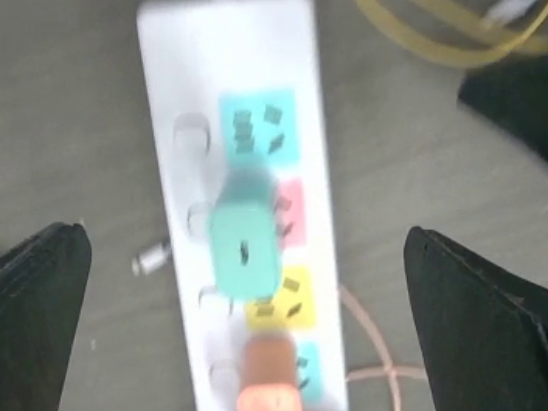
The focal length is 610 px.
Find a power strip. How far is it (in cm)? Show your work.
Pixel: (232, 61)
Opposite edges: (176, 267), (335, 250)
Size in pixels = sqrt((335 - 176)^2 + (267 - 250)^2) = 160 px
Real size: about 7.8 cm
Distance = focal length * real size / size in pixels = 610 * 7.8 / 160 = 29.7 cm
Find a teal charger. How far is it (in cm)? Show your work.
Pixel: (242, 219)
Opposite edges: (211, 239), (277, 233)
Size in pixels = sqrt((277 - 211)^2 + (239 - 233)^2) = 66 px
Real size: about 2.7 cm
Distance = focal length * real size / size in pixels = 610 * 2.7 / 66 = 25.0 cm
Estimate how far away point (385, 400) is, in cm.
34.4
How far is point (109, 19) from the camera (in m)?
0.307
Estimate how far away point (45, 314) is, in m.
0.119
